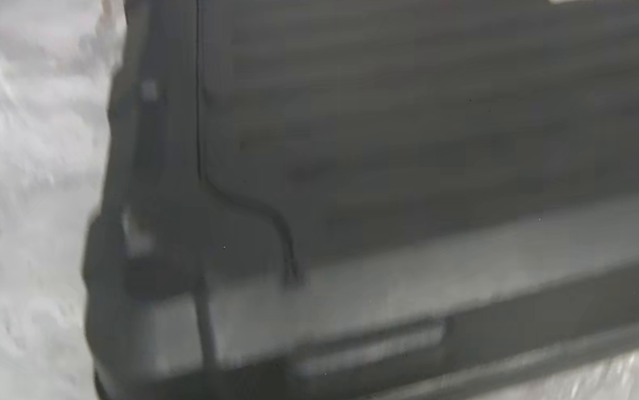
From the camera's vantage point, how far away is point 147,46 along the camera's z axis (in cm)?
20.1

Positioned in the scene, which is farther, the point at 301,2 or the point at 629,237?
the point at 301,2

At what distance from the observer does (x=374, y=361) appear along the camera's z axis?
12.6 cm

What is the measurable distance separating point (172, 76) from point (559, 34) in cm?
13.3

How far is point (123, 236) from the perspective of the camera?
0.147 metres

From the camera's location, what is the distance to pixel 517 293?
0.406 feet

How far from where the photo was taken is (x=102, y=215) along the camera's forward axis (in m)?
0.158

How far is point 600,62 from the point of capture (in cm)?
16.9

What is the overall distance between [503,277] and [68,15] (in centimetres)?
34.4

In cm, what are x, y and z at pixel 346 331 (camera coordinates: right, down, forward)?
(0.7, 2.7, 12.3)

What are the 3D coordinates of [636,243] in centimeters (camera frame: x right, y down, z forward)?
(8.0, 1.0, 12.6)

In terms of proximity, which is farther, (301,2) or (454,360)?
(301,2)

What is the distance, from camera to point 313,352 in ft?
0.406

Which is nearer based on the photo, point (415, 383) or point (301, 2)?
point (415, 383)

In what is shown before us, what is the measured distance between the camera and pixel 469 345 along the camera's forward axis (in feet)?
0.437

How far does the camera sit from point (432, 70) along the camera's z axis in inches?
6.87

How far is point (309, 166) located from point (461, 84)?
0.186ft

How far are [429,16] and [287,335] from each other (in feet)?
0.406

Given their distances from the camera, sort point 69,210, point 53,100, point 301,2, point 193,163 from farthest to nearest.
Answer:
1. point 53,100
2. point 69,210
3. point 301,2
4. point 193,163

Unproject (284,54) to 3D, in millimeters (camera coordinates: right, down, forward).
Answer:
(-10, -46, 187)

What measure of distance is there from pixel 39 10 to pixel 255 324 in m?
0.332

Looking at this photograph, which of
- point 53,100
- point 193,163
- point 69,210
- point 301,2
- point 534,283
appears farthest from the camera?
point 53,100

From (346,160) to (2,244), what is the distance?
0.582ft
